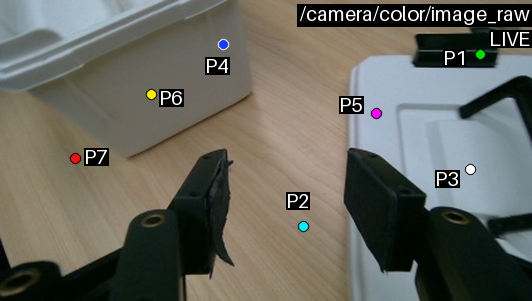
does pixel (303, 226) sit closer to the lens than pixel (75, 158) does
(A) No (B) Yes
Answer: B
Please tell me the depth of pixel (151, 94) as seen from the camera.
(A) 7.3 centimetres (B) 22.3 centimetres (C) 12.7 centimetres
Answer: B
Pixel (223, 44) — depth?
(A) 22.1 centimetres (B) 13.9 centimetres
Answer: A
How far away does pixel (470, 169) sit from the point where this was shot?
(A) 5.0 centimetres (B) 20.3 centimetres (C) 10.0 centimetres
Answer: B
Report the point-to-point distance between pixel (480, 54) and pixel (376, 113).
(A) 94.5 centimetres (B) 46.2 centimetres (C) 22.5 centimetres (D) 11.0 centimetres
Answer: D
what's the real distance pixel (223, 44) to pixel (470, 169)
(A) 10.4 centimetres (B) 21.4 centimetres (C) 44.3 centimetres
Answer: B
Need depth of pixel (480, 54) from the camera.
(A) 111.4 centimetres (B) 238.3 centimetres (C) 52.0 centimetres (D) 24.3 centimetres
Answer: D
